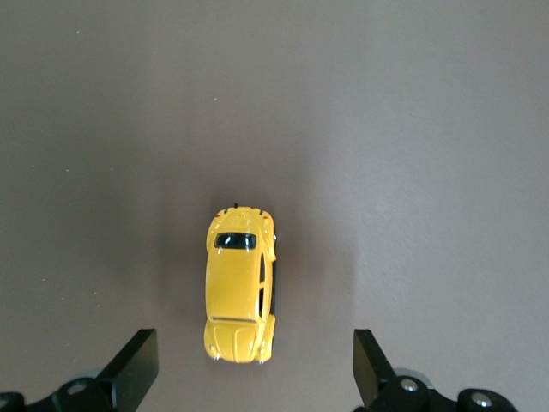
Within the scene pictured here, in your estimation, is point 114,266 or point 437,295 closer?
point 437,295

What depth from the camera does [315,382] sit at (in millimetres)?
236

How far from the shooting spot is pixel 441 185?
0.222 metres

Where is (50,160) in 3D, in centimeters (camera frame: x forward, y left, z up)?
(25.0, 17.2, 3.7)

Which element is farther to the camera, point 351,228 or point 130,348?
point 351,228

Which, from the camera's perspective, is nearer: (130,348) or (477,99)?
(130,348)

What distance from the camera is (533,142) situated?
8.44 inches

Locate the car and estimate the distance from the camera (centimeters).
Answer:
[241,287], 20.2 centimeters

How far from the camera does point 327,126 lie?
0.749 ft

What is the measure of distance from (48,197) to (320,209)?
205 millimetres

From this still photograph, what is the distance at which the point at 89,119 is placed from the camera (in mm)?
245

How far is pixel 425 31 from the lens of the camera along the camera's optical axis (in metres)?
0.219

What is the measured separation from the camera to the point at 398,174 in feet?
0.737

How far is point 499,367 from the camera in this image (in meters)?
0.222

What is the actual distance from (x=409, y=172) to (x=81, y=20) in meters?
0.261

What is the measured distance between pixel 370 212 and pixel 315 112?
7.8 centimetres

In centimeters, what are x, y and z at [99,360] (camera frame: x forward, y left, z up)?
(25.2, 13.6, -11.5)

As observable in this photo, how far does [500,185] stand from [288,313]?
0.167 metres
